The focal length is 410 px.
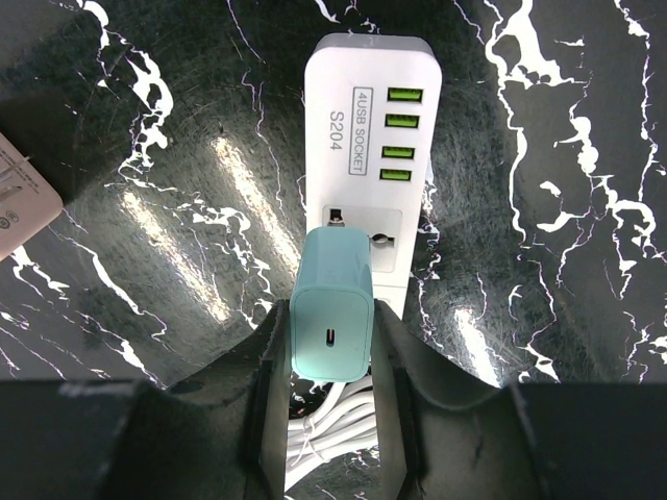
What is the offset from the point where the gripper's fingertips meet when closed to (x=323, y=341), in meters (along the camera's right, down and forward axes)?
(-0.003, 0.010, -0.013)

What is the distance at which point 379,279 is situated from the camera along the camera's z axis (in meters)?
0.196

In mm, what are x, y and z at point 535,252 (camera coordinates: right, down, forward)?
(105, -1, 216)

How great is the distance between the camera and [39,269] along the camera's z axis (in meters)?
0.248

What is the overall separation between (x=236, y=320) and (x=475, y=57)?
0.648 ft

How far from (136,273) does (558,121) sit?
9.37 inches

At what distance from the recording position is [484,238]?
0.213 meters

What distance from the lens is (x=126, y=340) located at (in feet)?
0.919

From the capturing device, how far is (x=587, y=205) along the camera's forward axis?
0.198 meters

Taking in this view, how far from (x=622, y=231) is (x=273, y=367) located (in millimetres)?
200

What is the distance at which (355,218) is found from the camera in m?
0.176

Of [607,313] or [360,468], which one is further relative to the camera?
[360,468]

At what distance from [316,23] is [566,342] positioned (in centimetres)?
22.9

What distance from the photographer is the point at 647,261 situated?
21.4 centimetres

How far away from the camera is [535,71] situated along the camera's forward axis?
166 mm

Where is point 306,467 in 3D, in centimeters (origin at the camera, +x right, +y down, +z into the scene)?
(-2.2, 15.5, 29.6)

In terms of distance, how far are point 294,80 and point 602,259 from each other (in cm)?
18.2

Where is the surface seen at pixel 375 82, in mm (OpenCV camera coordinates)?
(13, -61, 144)

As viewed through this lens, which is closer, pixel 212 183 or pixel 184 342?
pixel 212 183

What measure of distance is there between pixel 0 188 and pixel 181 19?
4.47 inches

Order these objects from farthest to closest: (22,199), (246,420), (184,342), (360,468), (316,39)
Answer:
1. (360,468)
2. (184,342)
3. (22,199)
4. (316,39)
5. (246,420)

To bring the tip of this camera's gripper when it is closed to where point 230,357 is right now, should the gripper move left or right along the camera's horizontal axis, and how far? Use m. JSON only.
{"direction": "left", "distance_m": 0.022}

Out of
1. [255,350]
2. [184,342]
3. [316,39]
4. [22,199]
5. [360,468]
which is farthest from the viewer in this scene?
[360,468]

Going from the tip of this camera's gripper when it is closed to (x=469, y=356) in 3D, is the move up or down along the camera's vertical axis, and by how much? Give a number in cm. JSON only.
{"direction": "down", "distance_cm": 4.7}

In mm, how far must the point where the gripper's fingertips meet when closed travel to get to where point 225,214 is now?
97

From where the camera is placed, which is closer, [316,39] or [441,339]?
[316,39]

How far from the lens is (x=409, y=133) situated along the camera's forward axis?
0.153 meters
